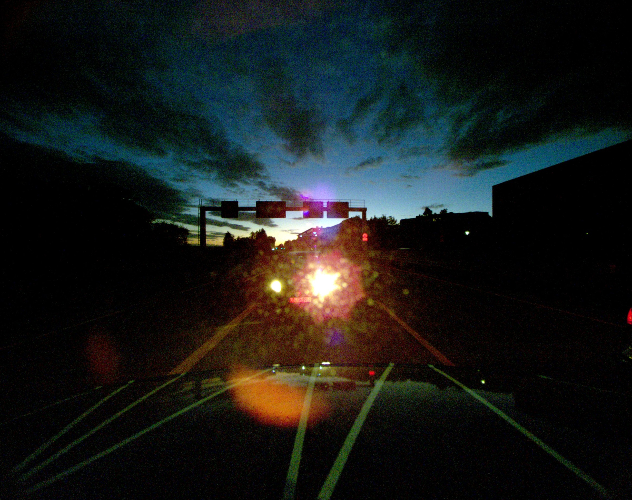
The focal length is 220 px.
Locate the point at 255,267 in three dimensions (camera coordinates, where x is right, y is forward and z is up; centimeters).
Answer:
(-612, 2183, -150)

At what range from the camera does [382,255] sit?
19180mm

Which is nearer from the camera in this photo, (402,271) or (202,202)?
(402,271)

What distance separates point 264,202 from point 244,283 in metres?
19.7

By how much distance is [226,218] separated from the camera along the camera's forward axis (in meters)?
29.8

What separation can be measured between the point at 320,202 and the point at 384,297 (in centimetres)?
2459

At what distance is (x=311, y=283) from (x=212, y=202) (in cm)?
2807

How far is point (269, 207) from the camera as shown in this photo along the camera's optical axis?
29193 millimetres

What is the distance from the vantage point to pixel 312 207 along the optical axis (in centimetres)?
2937

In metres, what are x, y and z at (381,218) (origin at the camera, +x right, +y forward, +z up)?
(18.08, 62.47, 9.52)

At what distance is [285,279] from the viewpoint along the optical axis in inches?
219

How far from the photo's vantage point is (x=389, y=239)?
56178 mm

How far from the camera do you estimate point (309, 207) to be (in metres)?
29.4

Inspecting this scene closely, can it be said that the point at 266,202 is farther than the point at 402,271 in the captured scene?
Yes

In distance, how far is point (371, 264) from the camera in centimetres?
1981

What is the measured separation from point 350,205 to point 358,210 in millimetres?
1191

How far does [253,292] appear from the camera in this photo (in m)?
8.86

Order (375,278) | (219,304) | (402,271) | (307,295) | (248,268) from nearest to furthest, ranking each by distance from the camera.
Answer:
(307,295) < (219,304) < (375,278) < (402,271) < (248,268)

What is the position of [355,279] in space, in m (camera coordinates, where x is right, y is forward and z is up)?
(1.94, 11.39, -1.40)

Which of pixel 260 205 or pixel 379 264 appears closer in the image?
pixel 379 264

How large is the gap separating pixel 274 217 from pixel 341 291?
76.6 ft

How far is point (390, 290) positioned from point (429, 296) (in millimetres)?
1526

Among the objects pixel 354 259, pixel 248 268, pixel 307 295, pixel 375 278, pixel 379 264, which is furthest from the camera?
pixel 354 259
